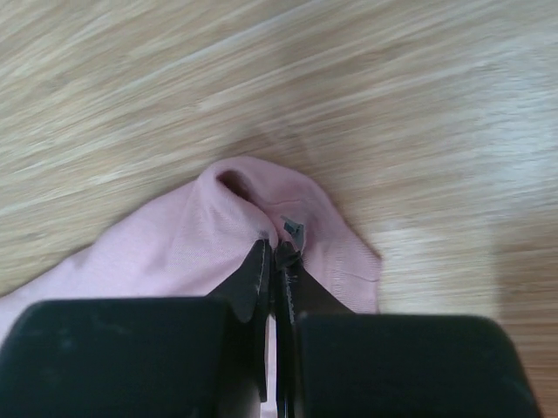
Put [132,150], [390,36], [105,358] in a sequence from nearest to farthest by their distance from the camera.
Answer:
1. [105,358]
2. [390,36]
3. [132,150]

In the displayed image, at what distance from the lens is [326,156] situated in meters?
0.142

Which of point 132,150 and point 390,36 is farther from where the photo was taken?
point 132,150

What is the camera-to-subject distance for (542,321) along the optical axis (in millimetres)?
147

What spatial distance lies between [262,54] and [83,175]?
124 millimetres

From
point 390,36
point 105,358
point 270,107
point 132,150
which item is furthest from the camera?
point 132,150

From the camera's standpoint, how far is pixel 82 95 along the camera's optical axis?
0.539 feet

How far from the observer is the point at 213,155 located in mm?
158

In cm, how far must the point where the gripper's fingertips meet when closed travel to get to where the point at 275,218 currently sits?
1.6

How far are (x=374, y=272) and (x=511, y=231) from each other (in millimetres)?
58

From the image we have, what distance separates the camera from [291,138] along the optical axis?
0.470 ft

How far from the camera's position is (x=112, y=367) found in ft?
0.101

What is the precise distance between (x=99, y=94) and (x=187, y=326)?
0.159 metres

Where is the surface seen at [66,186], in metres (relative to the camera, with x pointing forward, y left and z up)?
(0.196, 0.124, 0.013)

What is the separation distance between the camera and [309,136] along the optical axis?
14.1 centimetres

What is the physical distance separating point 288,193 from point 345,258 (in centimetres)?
4.1

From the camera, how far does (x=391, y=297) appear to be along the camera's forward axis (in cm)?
16.5

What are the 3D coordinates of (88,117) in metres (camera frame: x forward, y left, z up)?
(0.169, 0.096, 0.046)

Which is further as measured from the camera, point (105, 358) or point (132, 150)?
point (132, 150)

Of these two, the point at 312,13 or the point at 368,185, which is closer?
the point at 312,13

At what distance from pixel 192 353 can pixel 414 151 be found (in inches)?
4.62

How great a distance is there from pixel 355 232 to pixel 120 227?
0.424 feet

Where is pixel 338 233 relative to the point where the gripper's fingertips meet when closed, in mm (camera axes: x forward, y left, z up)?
(7, -29, 6)

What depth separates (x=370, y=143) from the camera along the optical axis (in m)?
0.135

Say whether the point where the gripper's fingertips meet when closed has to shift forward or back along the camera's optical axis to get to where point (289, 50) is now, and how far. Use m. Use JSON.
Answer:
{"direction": "back", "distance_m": 0.021}

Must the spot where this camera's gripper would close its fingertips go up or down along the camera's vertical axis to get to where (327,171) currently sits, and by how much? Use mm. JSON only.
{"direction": "up", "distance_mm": 34}

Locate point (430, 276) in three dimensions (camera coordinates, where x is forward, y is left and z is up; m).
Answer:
(0.153, -0.068, -0.031)
